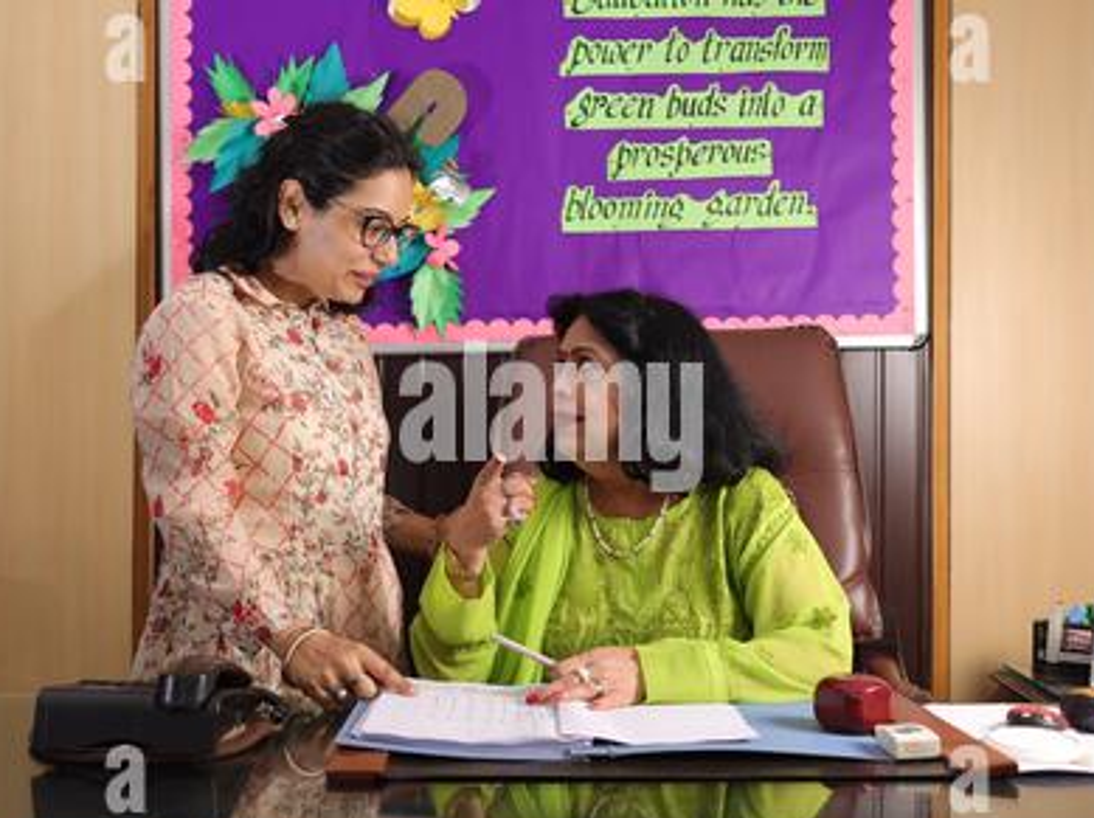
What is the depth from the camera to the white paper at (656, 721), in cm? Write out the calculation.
Opposite edges: (556, 725), (752, 727)
Physical size across the view ≈ 17.7 cm
Size in pixels = √((752 - 556)² + (727 - 725)²) = 196 px
Focal length ≈ 1200 px
Depth = focal length · physical size / size in pixels = 1200 · 17.7 / 196 = 108.4 cm
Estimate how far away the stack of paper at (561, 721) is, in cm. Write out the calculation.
Opposite edges: (366, 706), (755, 736)
Physical size across the view ≈ 35.5 cm
Size in pixels = √((755 - 366)² + (736 - 706)²) = 390 px
Depth = focal length · physical size / size in pixels = 1200 · 35.5 / 390 = 109.2 cm
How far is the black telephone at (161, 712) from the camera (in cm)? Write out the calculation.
Opposite edges: (32, 717), (292, 712)
Physical size across the view ≈ 21.5 cm
Size in pixels = √((292 - 32)² + (717 - 712)²) = 260 px
Depth = focal length · physical size / size in pixels = 1200 · 21.5 / 260 = 99.2 cm
